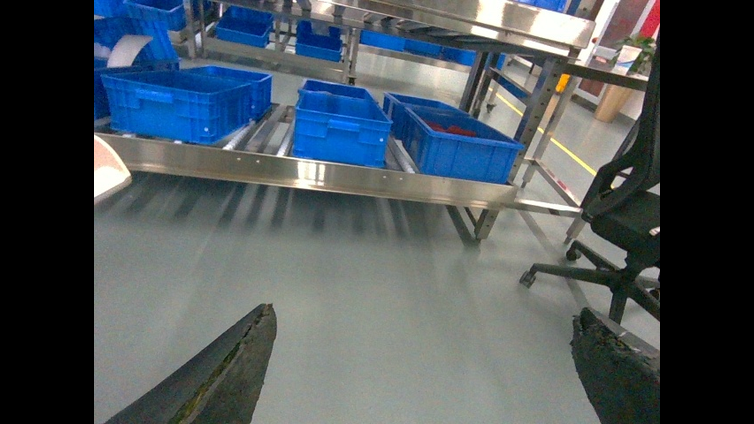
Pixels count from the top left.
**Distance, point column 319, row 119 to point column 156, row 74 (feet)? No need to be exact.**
2ft

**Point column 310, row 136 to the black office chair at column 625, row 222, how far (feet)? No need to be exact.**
4ft

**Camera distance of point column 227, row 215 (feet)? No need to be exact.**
5ft

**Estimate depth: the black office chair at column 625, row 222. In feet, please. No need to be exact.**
4ft

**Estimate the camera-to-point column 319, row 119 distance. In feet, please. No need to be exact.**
4ft

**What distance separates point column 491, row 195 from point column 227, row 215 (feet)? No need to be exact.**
3ft

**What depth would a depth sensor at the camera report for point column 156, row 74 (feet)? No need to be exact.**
4ft

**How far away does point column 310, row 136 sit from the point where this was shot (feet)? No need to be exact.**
4ft

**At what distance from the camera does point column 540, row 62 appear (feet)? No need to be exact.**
4ft

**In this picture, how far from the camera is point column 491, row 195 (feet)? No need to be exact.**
4ft

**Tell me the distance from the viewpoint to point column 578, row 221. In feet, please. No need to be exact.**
6ft

